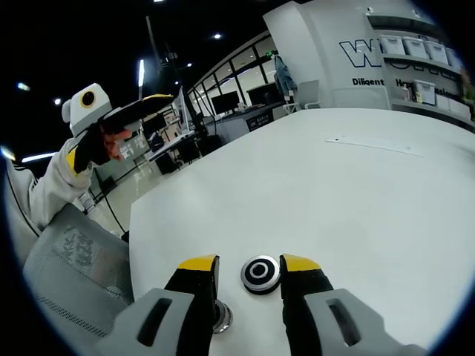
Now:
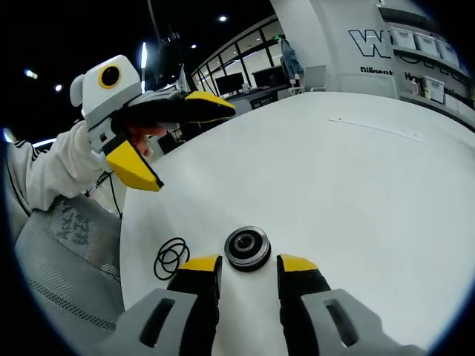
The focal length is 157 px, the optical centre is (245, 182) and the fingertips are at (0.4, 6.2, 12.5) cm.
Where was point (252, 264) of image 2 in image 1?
[265, 289]
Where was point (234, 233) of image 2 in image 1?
[249, 261]
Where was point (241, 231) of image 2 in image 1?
[256, 259]
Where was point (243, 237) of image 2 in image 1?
[258, 265]
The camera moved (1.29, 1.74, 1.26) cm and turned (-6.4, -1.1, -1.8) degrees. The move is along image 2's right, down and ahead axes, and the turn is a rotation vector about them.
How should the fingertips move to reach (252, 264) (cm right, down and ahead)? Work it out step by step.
Same point in image 1: (265, 289)
Lens distortion: too large to triangulate
Estimated depth ≈ 11.9 cm
Right of the camera ≈ 0.6 cm
Down from the camera ≈ 6.9 cm
From the fingertips = (right, down, depth) − fingertips = (0.6, 6.9, 11.9) − (0.4, 6.2, 12.5) = (0.2, 0.7, -0.6) cm
Between the fingers? yes
